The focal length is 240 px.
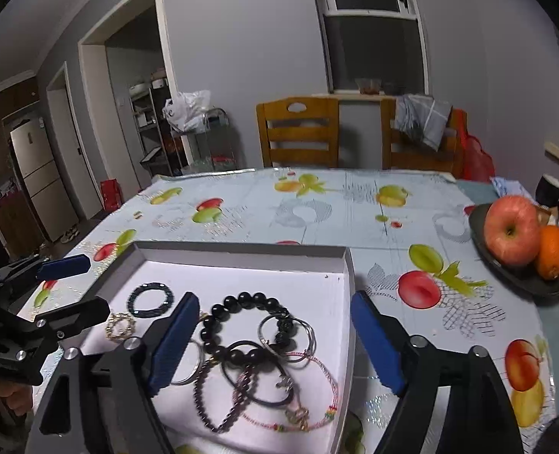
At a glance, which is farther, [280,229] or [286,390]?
[280,229]

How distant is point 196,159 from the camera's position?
4.789 ft

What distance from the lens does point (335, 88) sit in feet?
3.52

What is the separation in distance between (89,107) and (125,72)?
604 mm

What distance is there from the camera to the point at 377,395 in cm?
13.3

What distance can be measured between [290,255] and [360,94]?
3.526 feet

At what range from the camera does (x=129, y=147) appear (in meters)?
2.03

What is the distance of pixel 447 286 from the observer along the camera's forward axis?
204mm

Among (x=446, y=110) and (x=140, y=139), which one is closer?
(x=446, y=110)

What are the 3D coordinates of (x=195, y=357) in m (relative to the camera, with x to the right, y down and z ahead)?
(-0.075, 0.117, 0.177)

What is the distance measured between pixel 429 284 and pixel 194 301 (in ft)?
0.77

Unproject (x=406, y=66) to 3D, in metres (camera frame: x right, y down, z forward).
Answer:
(0.662, -0.840, 0.878)

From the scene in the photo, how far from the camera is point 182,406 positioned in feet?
0.45

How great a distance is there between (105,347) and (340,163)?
1.26 m

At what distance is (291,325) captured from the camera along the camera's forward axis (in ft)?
0.62

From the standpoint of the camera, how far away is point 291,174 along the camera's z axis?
0.51 metres

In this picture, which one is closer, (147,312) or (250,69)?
(147,312)
